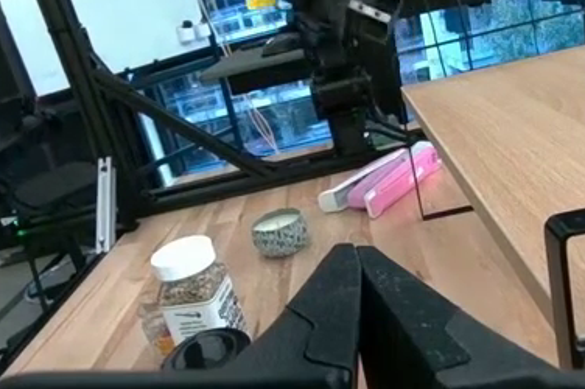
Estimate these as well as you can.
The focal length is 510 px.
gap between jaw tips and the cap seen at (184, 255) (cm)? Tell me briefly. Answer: Around 26 cm to the cap seen at (184, 255).
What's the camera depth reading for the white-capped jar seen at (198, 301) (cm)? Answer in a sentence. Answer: It's 35 cm away.
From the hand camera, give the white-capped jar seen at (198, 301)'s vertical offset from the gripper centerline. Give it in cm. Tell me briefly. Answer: Should be 15 cm down.
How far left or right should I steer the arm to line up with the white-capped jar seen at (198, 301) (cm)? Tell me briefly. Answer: Estimate: 9 cm left.
